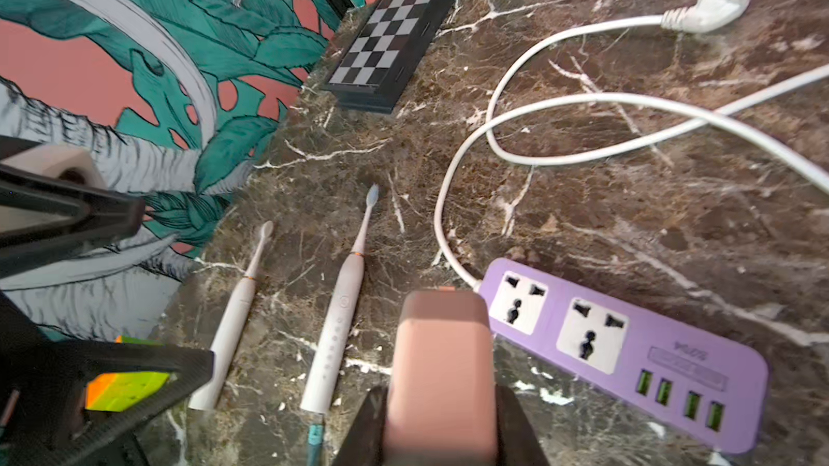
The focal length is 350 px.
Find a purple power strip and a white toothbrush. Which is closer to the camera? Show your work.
Purple power strip: pixel (644, 355), depth ≈ 19.5 cm
White toothbrush: pixel (323, 373), depth ≈ 30.5 cm
Compare the depths: 19.5 < 30.5
Closer: purple power strip
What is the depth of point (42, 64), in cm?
42.1
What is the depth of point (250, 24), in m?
0.60
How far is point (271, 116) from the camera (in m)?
0.66
